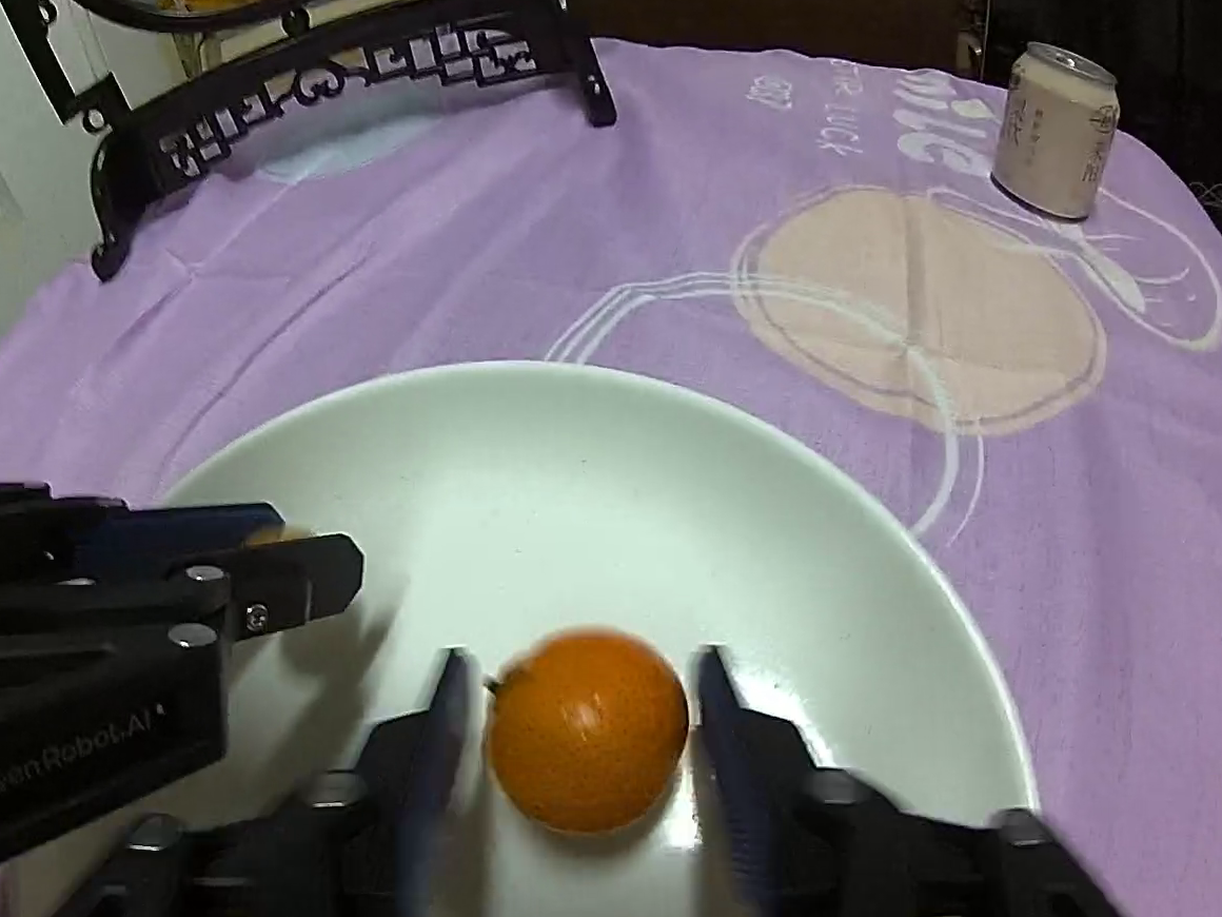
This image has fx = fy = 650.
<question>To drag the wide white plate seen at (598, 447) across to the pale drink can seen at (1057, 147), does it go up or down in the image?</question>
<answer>Up.</answer>
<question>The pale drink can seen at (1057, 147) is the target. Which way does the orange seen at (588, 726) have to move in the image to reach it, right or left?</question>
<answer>Right.</answer>
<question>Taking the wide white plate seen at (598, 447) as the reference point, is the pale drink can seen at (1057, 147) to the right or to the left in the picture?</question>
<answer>Right.</answer>
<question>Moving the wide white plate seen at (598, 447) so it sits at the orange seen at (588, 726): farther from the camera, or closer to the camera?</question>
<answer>Closer.</answer>
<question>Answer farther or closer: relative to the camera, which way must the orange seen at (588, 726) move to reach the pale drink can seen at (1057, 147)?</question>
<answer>Farther.</answer>
